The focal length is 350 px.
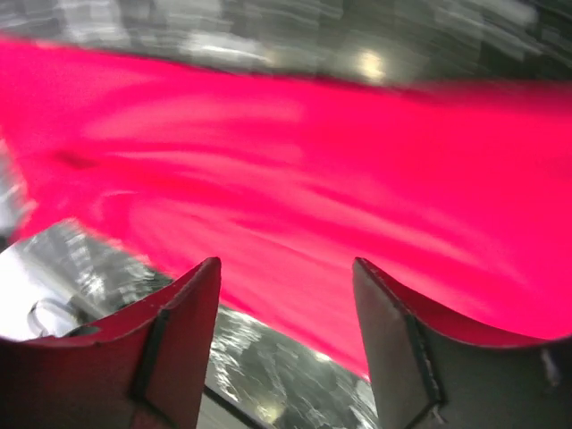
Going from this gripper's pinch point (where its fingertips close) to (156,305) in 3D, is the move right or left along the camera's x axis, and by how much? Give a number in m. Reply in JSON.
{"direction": "left", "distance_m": 0.033}

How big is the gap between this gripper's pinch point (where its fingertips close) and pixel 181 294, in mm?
57

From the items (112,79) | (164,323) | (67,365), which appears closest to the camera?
(67,365)

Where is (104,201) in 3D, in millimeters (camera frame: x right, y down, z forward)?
(-192, -17, 360)

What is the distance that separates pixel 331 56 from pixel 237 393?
38.2 cm

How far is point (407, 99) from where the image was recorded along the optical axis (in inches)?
6.35

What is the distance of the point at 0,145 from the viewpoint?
47.5 centimetres

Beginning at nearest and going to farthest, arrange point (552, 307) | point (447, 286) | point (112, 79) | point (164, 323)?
point (164, 323) → point (552, 307) → point (447, 286) → point (112, 79)

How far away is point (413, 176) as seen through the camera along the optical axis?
0.174 meters

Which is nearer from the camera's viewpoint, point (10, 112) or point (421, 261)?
point (421, 261)

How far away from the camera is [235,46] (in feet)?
0.658

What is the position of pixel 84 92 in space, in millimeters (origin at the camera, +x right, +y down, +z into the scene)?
(-176, -108, 298)

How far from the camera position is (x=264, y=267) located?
27.0 cm

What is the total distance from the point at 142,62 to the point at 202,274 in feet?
0.634

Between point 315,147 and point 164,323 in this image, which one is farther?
point 315,147

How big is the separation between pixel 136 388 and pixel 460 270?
167mm

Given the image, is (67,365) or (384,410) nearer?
(67,365)

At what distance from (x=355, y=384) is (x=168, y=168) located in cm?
22.7

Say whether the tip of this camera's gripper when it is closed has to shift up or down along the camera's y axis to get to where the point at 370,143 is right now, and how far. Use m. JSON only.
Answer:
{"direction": "up", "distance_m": 0.058}

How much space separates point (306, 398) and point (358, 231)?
20.7 centimetres

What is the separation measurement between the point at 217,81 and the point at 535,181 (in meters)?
0.176

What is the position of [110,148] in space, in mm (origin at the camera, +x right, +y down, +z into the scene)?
(-160, -62, 310)

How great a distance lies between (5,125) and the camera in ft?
1.284

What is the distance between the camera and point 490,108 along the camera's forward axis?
14.4 centimetres

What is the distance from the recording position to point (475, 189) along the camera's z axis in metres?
0.161

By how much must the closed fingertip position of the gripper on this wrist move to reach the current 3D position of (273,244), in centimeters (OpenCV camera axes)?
(-0.9, -0.1, 10.1)

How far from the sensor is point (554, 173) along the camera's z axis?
0.141 m
